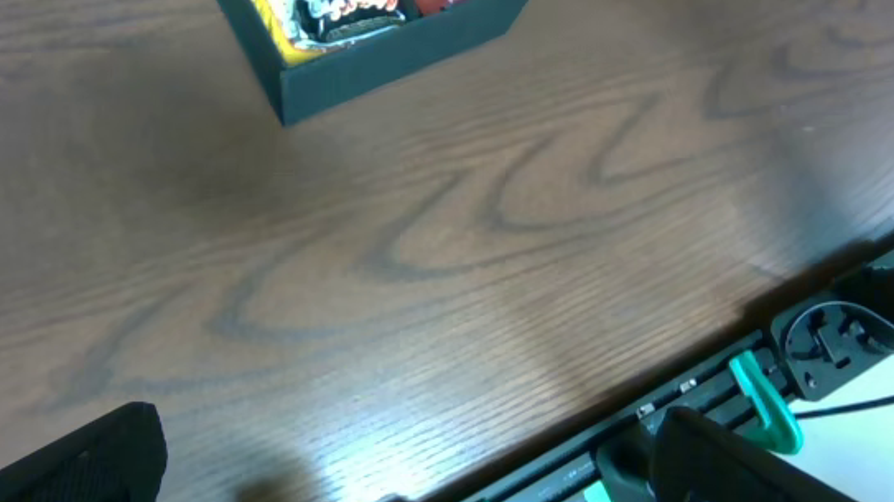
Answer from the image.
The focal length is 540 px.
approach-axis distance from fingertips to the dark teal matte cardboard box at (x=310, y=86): 0.293 meters
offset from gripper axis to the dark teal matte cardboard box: Left: 0.062 meters, up: 0.011 meters
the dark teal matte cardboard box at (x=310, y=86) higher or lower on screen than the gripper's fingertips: Higher
